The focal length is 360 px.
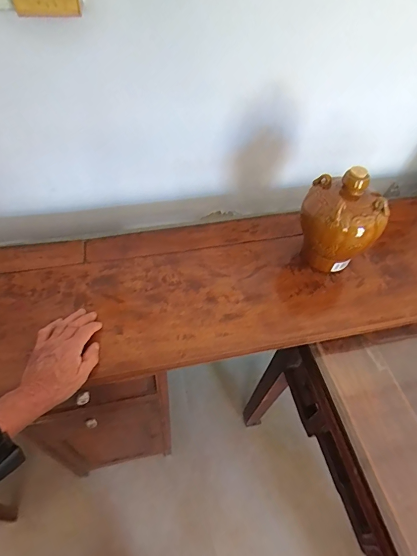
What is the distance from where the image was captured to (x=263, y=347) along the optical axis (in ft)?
2.13

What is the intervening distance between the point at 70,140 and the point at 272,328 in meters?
0.60

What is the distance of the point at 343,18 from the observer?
2.207 feet

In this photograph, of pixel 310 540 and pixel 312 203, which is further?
pixel 310 540

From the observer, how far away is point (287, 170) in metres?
0.91

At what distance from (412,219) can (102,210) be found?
2.446 ft

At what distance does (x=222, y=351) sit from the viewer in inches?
24.96

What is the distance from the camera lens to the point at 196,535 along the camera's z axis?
4.078 ft

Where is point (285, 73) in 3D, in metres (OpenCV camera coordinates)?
(0.161, -0.433, 0.735)

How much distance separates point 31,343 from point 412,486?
0.64 meters

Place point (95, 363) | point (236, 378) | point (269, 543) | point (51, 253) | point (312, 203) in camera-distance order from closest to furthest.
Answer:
point (95, 363) → point (312, 203) → point (51, 253) → point (269, 543) → point (236, 378)

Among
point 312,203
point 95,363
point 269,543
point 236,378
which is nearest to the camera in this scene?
point 95,363

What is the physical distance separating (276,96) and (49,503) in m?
1.44

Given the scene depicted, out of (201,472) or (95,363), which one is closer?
(95,363)

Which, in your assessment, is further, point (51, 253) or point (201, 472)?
point (201, 472)

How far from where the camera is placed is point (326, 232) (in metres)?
0.64

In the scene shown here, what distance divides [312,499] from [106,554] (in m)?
0.70

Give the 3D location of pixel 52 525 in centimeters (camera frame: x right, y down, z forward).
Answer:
(-51.6, 81.0, 122.5)

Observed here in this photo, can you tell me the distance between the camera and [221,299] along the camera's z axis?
68.8cm

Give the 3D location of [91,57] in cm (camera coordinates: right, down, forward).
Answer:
(-22.0, -41.5, 64.2)

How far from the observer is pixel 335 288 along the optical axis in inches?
28.62

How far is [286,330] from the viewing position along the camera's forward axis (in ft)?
2.17

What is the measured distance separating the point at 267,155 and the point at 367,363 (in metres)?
0.51
